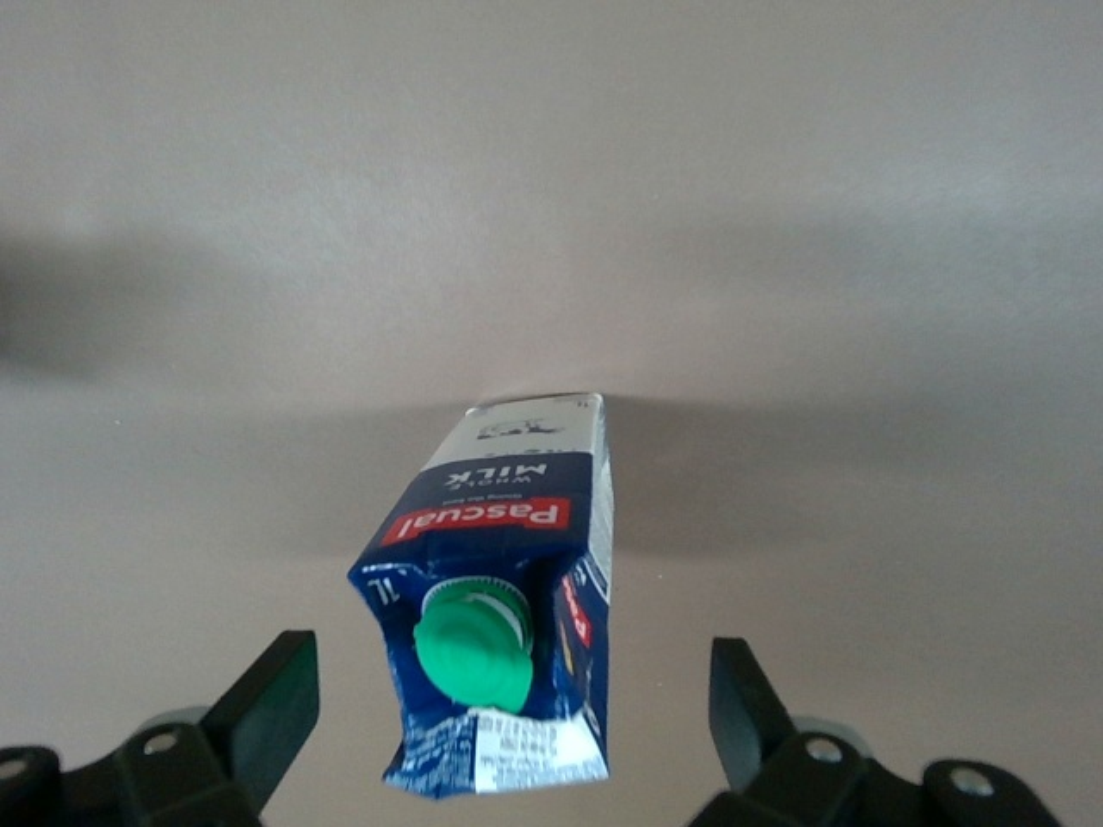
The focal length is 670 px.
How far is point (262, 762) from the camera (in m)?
0.123
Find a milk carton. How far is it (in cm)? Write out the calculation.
Pixel: (502, 595)
Endpoints: (371, 608), (609, 586)
Apparent span = sqrt((609 - 371)**2 + (608 - 586)**2) = 239 px
Actual span ~ 7.1 cm
Depth = focal length * actual span / apparent span = 670 * 7.1 / 239 = 19.9 cm
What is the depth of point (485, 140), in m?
0.335
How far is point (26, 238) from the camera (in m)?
0.360
